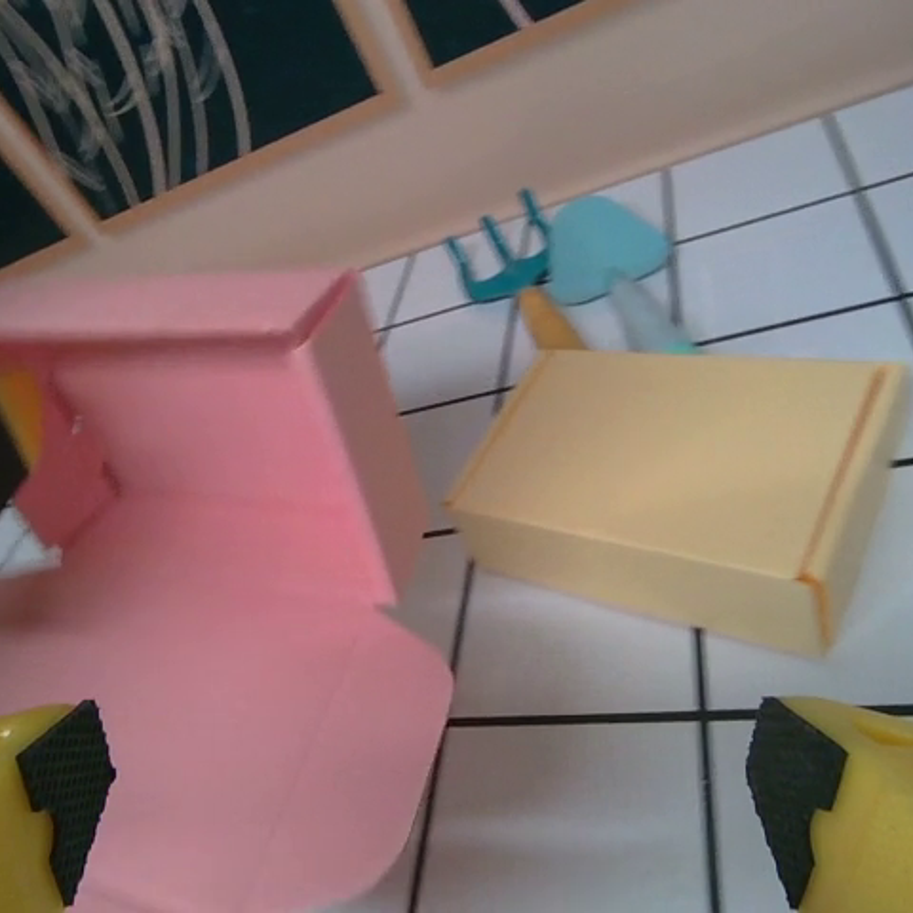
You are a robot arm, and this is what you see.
Suppose the yellow box @ 697,489 gets bumped rightward in the photo. Does that move it toward the centre?
no
Suppose the image were accidentally flipped top-to-bottom. On which side of centre would the pink box @ 223,485 then be, right or left?
left
To centre the pink box @ 223,485 in a zoomed-in view, which direction should the view window pan, left or right?
left
